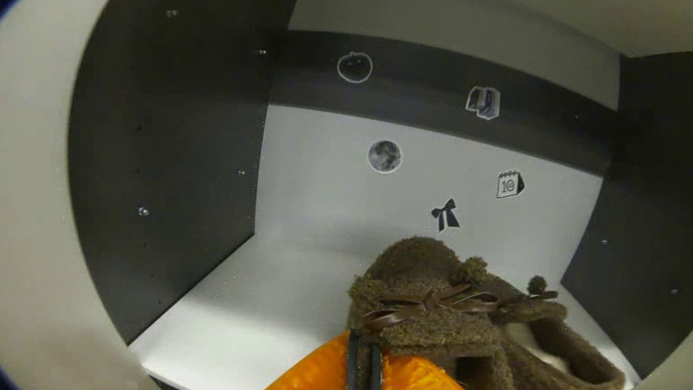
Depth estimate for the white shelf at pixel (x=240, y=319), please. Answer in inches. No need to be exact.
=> 9in
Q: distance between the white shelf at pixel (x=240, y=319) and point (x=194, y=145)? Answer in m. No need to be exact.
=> 0.19m
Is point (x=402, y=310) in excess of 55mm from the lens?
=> yep
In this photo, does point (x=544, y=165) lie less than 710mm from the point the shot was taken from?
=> yep
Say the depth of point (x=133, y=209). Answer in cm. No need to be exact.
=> 16cm
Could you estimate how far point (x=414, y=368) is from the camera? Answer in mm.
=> 95mm
